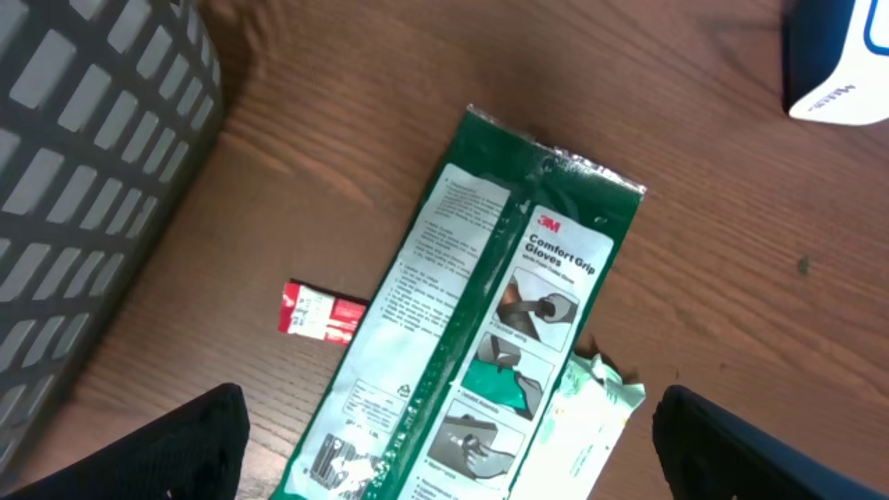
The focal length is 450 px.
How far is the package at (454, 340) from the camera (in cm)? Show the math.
Actual size ≈ 13.2 cm
Edges: (371, 302), (556, 387)
Size in pixels = √((556 − 371)² + (387 − 302)²) = 204 px
Depth = focal length × actual size / size in pixels = 450 × 13.2 / 204 = 29.1 cm
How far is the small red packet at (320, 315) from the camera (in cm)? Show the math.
Actual size ≈ 3.3 cm
Edges: (315, 337), (327, 290)
Size in pixels = √((327 − 315)² + (337 − 290)²) = 49 px
Depth = focal length × actual size / size in pixels = 450 × 3.3 / 49 = 30.3 cm
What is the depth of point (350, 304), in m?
0.312
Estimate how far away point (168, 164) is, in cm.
27.2
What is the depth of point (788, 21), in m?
0.387
